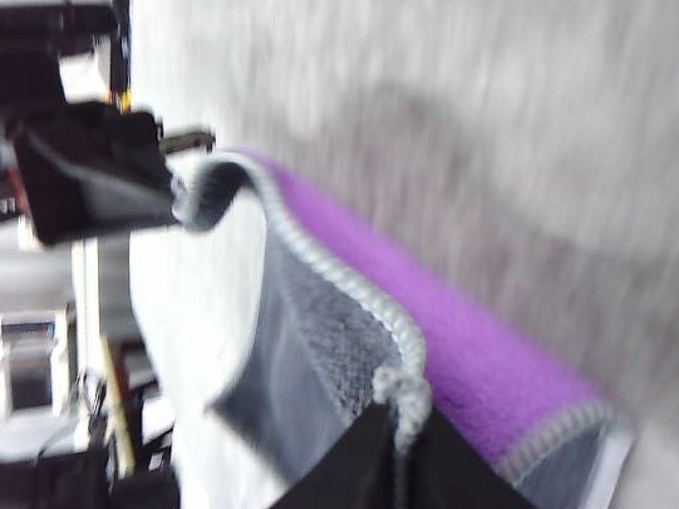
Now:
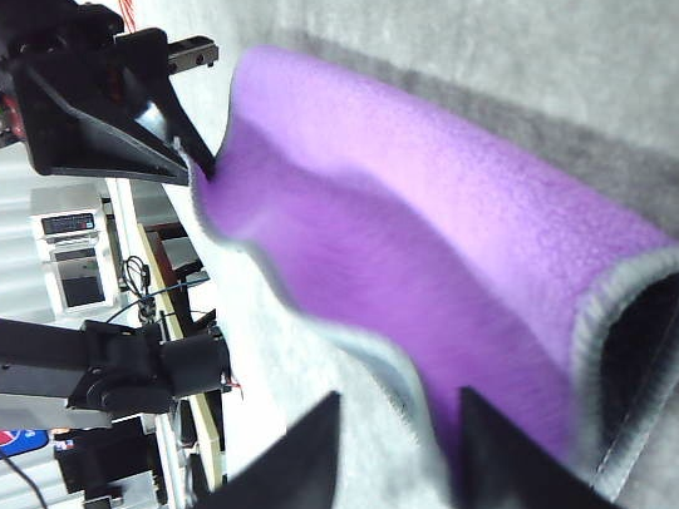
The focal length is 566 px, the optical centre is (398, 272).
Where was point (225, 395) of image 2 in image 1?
out of view
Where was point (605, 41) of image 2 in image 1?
[514, 332]
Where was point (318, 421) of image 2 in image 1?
on the gripper
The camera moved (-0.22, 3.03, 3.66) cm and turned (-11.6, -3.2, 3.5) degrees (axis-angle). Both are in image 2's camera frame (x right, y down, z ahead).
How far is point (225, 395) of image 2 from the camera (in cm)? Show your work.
In image 1: out of view, so can't triangulate
Depth by eye ~ 66.7 cm
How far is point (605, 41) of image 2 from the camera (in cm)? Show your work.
In image 1: (514, 332)
Lens distortion: small
Without the rotation = (514, 332) rotated by (11.6, 3.2, -3.5) degrees = (547, 209)
Disparity in y = 209 - 41 = 168 px
Pixels from centre = 209 - 272 = -63 px
Depth = (focal length * move down - pixels from centre * move ahead) / disparity = (566 * 3.03 - (-63) * 3.66) / 168 = (1714.98 - (-230.58)) / 168 = 1945.56 / 168 = 11.6 cm
